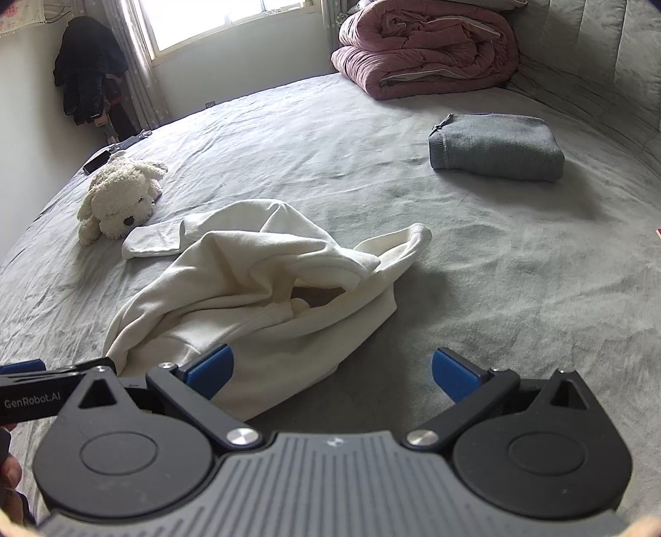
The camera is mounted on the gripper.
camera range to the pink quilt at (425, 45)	66 cm
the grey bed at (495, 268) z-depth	27 cm
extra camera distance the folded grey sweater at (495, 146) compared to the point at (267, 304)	11 cm
